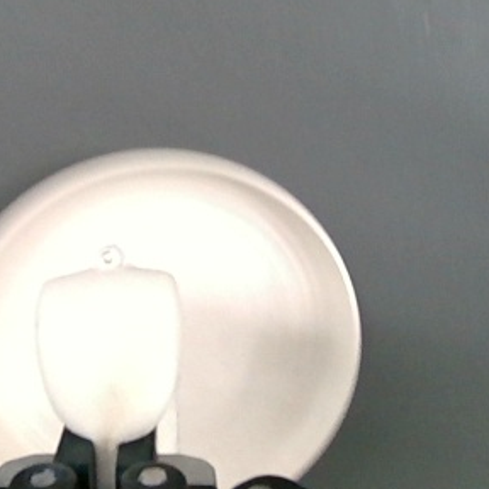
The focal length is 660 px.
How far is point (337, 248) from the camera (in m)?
0.339
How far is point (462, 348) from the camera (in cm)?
35.9
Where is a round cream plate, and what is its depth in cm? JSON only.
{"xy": [272, 304], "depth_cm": 33.5}
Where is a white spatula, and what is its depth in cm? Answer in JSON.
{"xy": [106, 348], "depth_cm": 13.9}
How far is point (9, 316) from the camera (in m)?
0.321
